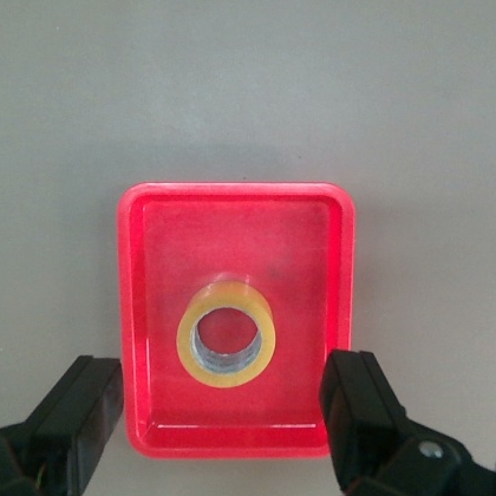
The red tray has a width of 26.3 cm.
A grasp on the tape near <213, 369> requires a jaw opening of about 10.7 cm.
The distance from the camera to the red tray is 54.2 cm.
